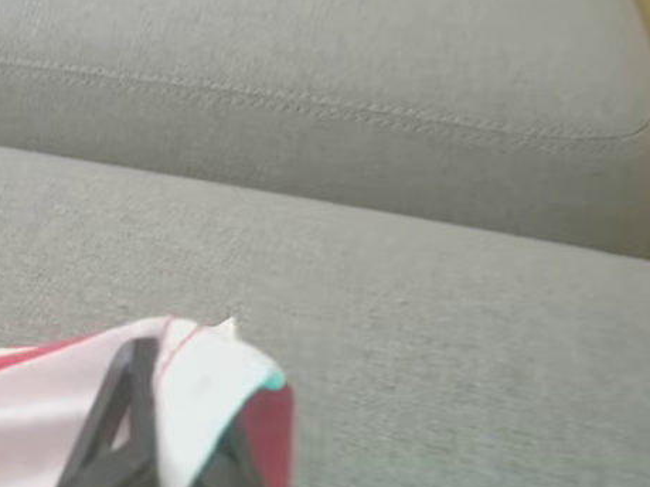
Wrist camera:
The z-distance from the camera to the point at <496, 303> is 25.1 cm.
Between the point at <533, 363> and the point at <264, 237>, the object deeper in the scene is the point at <264, 237>.
Of the point at <150, 245> and the point at <194, 4>, the one with the larger depth is the point at <194, 4>.
From the lens, the point at <67, 180> is about 28.3 cm away.
